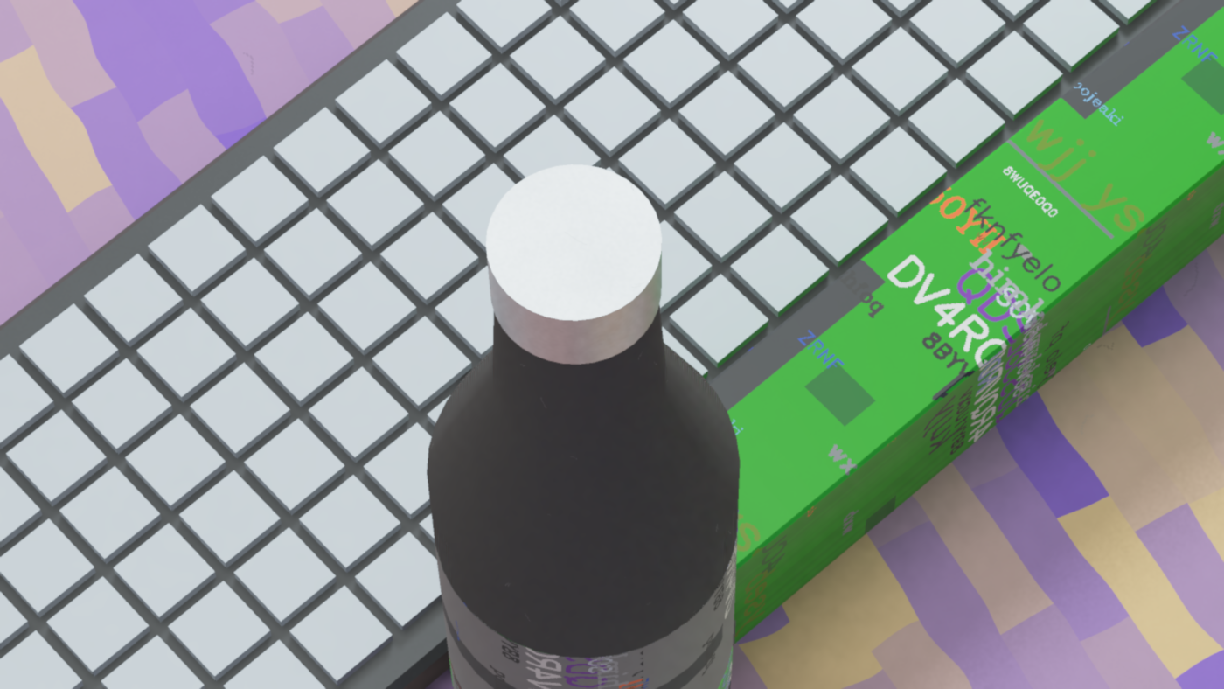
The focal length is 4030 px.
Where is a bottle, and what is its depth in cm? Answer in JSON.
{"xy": [583, 462], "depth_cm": 73.0}
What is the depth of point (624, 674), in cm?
79.0
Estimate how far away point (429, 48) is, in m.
0.953
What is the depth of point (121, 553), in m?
0.900
